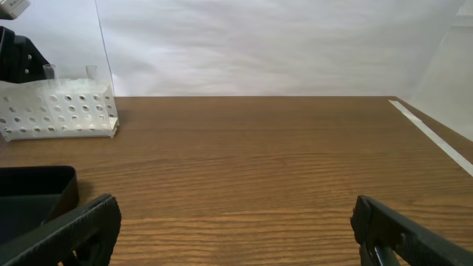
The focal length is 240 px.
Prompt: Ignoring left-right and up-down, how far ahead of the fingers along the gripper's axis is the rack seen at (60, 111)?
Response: 29.7 cm

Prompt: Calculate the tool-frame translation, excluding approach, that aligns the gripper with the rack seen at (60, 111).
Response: Left by 30.1 cm, then down by 8.2 cm

